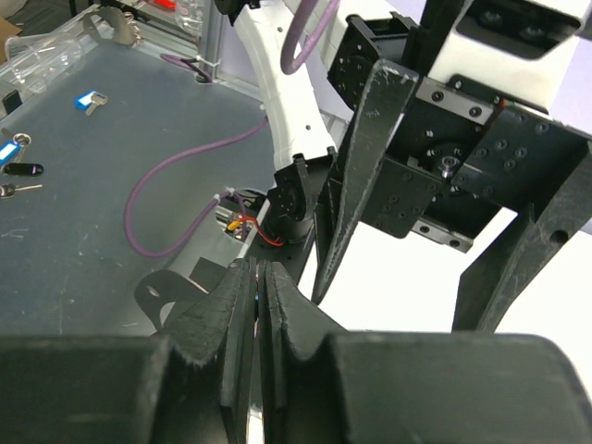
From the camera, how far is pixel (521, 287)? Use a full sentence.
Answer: The camera's distance to pixel (521, 287) comes out to 19.6 cm.
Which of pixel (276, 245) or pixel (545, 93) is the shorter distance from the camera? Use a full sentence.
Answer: Of pixel (276, 245) and pixel (545, 93), the camera is closer to pixel (545, 93).
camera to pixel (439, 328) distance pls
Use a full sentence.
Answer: Pixel (439, 328) is at a depth of 56.6 cm.
